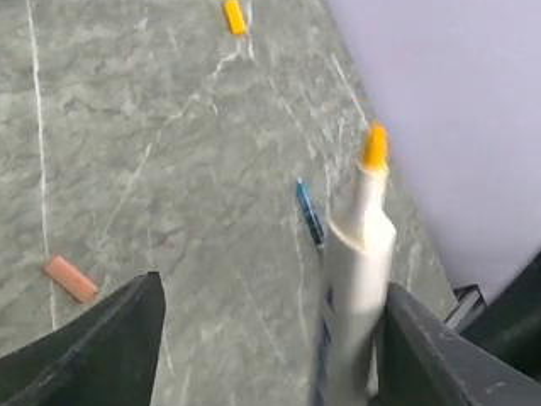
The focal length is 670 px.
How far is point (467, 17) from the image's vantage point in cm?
71.1

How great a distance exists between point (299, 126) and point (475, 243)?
0.289 metres

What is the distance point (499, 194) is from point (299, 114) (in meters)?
0.269

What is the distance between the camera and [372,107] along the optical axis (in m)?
0.741

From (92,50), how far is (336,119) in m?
0.287

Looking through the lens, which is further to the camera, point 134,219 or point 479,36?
point 479,36

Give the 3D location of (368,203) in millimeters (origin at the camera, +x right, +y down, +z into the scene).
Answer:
(17, 0, 111)

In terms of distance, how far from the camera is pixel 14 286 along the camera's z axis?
1.185 feet

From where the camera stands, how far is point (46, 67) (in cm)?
42.4

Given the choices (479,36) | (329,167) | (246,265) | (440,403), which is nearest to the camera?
(440,403)

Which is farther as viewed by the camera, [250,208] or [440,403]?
[250,208]

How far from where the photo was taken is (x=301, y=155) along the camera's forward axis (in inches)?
23.82

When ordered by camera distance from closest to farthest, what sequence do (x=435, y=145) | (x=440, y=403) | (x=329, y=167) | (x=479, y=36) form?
(x=440, y=403), (x=329, y=167), (x=479, y=36), (x=435, y=145)

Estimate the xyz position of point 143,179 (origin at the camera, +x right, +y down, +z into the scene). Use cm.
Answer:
(-8.6, -1.6, 45.4)

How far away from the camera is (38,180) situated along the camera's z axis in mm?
393

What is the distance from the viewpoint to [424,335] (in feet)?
0.347

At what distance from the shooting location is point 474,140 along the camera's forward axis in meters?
0.741

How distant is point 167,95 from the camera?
19.62 inches

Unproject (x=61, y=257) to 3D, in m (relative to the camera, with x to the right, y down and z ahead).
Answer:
(-0.120, 0.031, 0.387)

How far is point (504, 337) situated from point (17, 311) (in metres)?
0.272

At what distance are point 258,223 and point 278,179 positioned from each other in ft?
0.187

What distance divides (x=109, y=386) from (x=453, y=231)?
28.13 inches

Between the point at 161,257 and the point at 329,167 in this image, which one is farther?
the point at 329,167
